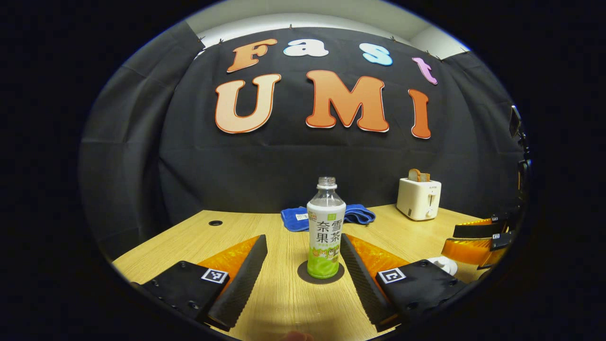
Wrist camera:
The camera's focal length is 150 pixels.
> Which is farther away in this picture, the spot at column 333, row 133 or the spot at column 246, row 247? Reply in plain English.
Comparing the spot at column 246, row 247 and the spot at column 333, row 133, the more distant object is the spot at column 333, row 133.
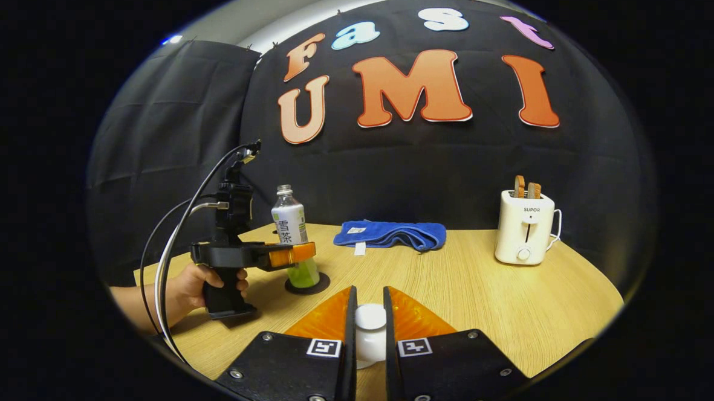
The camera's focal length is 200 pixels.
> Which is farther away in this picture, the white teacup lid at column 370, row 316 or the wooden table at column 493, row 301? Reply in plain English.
Comparing the wooden table at column 493, row 301 and the white teacup lid at column 370, row 316, the more distant object is the wooden table.
